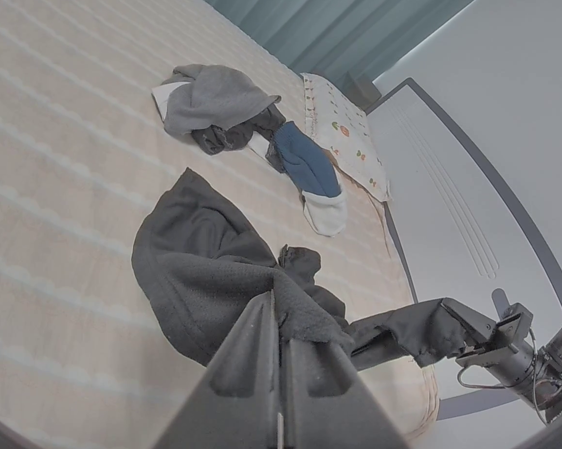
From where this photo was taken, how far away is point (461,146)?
82.2 cm

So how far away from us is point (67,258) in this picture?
23.3 cm

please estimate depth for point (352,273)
63.1 cm

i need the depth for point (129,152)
34.0 cm

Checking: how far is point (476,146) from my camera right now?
77.9 cm

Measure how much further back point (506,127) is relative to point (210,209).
33.9 cm

